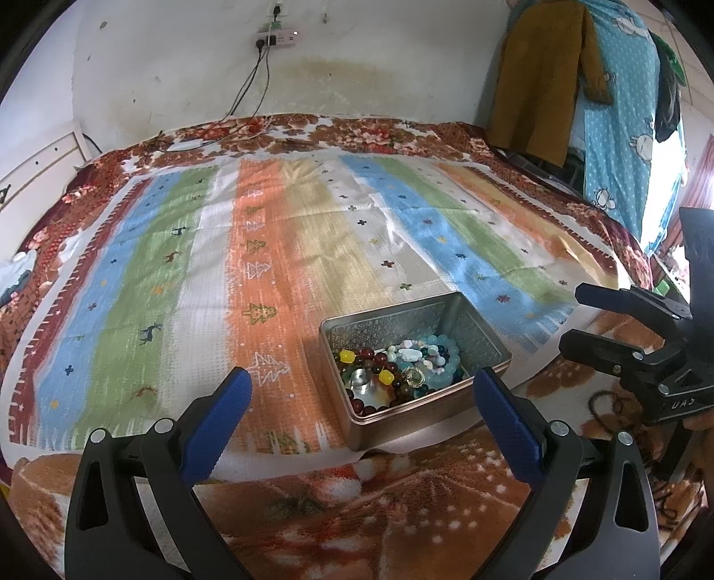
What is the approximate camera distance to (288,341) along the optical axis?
0.924 feet

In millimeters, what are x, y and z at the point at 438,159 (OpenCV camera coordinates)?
(309, -544, 982)

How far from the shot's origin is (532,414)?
69mm

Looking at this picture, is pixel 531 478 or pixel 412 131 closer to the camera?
pixel 531 478

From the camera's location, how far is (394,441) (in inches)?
8.35

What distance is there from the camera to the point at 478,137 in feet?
3.668

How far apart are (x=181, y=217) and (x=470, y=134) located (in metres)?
1.289

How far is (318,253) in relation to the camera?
1.351ft

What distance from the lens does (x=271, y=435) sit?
199mm

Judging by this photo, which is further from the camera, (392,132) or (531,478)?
(392,132)

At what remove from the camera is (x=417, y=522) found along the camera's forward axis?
9.5 cm

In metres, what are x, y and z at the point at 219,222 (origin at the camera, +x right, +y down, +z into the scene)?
(-0.264, -0.134, 0.447)

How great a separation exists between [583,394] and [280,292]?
349 mm

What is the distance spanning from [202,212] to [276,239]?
0.665 feet

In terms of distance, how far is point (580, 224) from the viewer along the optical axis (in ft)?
2.232

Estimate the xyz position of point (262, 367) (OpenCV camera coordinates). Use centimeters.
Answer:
(-9.7, 7.1, 24.9)

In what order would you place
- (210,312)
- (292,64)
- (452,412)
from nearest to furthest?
(452,412), (210,312), (292,64)

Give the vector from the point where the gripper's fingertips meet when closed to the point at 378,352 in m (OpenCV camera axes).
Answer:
(0.017, 0.023, 0.141)

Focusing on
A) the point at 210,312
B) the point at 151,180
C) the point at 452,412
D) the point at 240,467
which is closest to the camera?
the point at 240,467

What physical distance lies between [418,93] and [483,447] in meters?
1.443

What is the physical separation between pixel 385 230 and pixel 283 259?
19.2cm

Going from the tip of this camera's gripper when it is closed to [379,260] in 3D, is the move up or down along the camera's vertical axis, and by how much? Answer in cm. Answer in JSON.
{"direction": "up", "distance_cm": 8.7}

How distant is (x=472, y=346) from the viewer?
246 millimetres

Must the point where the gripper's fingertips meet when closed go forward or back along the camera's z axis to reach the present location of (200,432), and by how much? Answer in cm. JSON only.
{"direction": "back", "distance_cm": 6.7}

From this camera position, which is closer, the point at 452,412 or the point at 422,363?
the point at 452,412

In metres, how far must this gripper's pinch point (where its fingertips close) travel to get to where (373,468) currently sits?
0.078

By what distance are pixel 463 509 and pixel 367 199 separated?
21.95 inches
